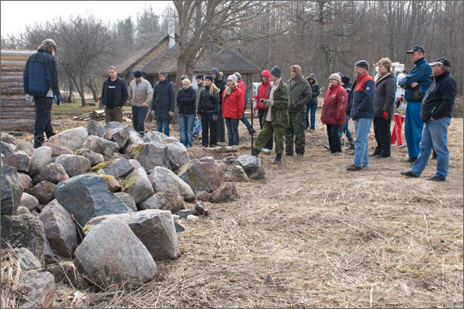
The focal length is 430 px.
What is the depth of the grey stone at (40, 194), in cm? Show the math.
Edges: (55, 185), (39, 202)
Actual span ≈ 27.8 cm
Apparent span = √((55 − 39)² + (202 − 185)²) = 23 px
Distance = focal length × actual span ÷ apparent span = 430 × 27.8 ÷ 23 = 519.7 cm
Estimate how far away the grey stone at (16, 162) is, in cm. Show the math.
Edges: (3, 162), (29, 162)
Actual span ≈ 32.5 cm
Apparent span = 29 − 3 = 26 px
Distance = focal length × actual span ÷ apparent span = 430 × 32.5 ÷ 26 = 537.5 cm
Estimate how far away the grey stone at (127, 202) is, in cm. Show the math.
Edges: (119, 192), (136, 211)
Actual span ≈ 30.5 cm
Apparent span = √((136 − 119)² + (211 − 192)²) = 25 px
Distance = focal length × actual span ÷ apparent span = 430 × 30.5 ÷ 25 = 524.6 cm
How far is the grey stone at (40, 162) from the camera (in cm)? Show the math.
Edges: (45, 145), (33, 176)
Actual span ≈ 41.9 cm
Apparent span = √((45 − 33)² + (176 − 145)²) = 33 px
Distance = focal length × actual span ÷ apparent span = 430 × 41.9 ÷ 33 = 546.0 cm
